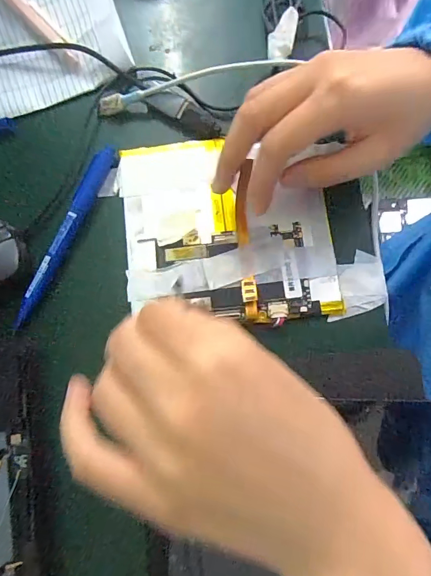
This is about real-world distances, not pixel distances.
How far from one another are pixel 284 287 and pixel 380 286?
0.196 feet

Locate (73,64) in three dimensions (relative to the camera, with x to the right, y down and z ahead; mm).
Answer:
(-103, -163, 278)

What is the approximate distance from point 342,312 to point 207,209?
10.7 centimetres

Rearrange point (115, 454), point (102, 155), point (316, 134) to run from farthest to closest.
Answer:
point (102, 155) > point (316, 134) > point (115, 454)

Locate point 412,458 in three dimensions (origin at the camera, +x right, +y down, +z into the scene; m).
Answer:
(0.103, 0.089, 0.200)

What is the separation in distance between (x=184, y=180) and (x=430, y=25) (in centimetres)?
15.7

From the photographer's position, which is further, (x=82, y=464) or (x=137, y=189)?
(x=137, y=189)

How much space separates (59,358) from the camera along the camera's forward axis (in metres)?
0.23

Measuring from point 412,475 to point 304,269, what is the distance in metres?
0.12

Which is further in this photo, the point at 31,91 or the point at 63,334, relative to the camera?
the point at 31,91

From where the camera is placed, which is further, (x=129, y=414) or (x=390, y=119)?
(x=390, y=119)

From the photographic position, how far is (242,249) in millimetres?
239

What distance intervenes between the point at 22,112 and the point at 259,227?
0.623 ft

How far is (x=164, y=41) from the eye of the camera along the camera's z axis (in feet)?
1.09

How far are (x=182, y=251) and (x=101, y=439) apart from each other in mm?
132

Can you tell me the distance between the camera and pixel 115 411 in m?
0.14

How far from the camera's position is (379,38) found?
628 millimetres

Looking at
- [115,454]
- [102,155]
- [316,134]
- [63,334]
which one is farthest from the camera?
[102,155]

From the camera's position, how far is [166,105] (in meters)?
0.26

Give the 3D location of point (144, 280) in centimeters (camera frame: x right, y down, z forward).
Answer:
(-4.5, -0.5, 24.0)

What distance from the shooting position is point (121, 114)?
10.47 inches

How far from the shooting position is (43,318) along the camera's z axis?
0.24 meters

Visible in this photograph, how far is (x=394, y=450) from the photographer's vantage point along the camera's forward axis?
205 millimetres
